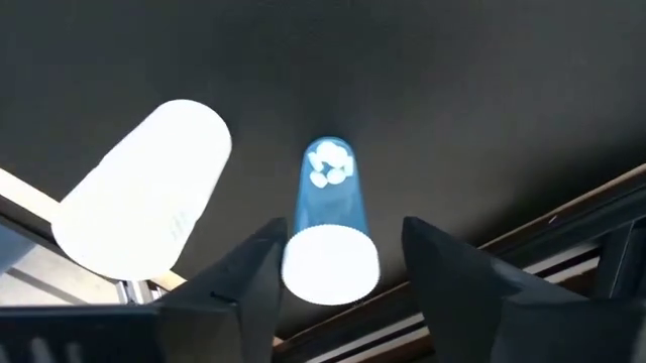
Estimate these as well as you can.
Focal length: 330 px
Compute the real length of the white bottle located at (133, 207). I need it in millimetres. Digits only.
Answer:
63
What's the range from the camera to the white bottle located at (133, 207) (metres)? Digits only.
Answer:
0.082
